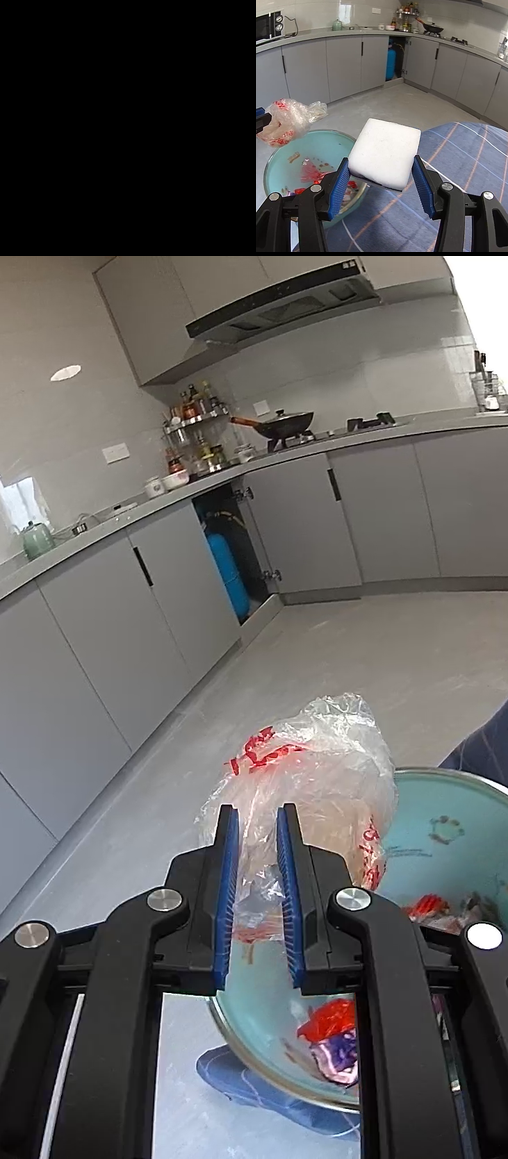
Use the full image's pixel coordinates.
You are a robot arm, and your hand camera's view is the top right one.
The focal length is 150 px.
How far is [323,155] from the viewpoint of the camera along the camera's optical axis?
0.372m

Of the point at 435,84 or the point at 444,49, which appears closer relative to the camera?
the point at 444,49

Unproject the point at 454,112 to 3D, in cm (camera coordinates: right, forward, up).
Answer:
(86.9, 161.3, 15.7)

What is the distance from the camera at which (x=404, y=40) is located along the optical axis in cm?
182.1

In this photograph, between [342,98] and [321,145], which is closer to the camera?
[321,145]

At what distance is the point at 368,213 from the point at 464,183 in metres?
0.180

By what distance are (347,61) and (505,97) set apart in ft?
5.693

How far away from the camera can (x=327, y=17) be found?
1.331 meters

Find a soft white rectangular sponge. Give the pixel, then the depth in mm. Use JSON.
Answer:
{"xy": [385, 151], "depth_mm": 119}

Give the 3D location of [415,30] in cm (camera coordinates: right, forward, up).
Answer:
(49.1, 180.6, 139.6)

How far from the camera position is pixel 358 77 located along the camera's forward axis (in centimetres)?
150.9

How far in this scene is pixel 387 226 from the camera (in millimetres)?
164

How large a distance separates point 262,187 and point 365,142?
1042mm

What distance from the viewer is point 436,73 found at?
5.663 ft

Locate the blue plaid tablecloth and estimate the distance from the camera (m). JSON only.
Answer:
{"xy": [489, 169], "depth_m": 0.254}

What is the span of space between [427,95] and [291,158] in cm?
188.3

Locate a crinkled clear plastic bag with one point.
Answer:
(291, 121)

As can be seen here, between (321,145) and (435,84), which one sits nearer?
(321,145)

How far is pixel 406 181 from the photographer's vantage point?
10.4cm

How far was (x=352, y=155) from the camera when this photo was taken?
0.117 meters
